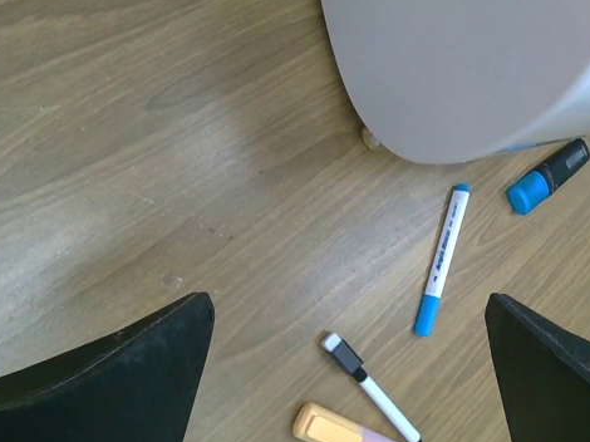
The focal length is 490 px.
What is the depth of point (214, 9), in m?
0.311
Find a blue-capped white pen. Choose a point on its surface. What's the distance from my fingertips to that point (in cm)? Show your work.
Where the fingertips would meet: at (347, 304), depth ≈ 14.9 cm
Blue-capped white pen: at (431, 301), depth ≈ 36.8 cm
Forward = object depth − fingertip depth = 36.8 − 14.9 = 21.9 cm
Right of the fingertips ≈ 5.3 cm
Down from the fingertips ≈ 2.6 cm
Total distance = √(forward² + right² + down²) = √(21.9² + 5.3² + 2.6²) = 22.7 cm
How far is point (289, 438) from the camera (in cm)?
32.3
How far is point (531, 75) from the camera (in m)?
0.191
